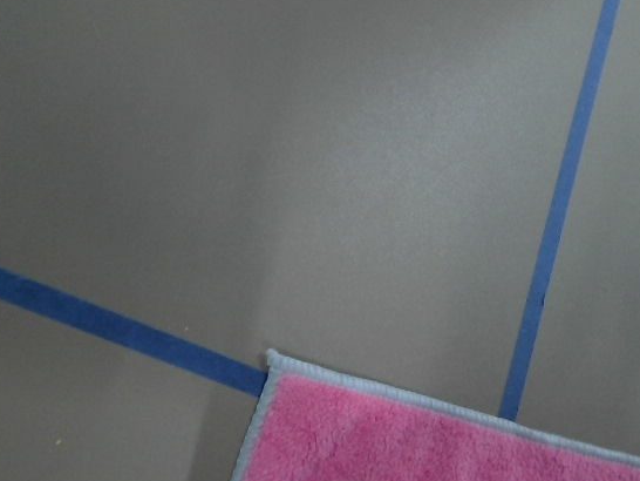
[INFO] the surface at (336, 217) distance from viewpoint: 23.6 centimetres
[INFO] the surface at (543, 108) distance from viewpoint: 28.4 centimetres
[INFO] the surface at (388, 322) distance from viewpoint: 23.7 centimetres
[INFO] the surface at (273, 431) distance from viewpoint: 21.1 centimetres
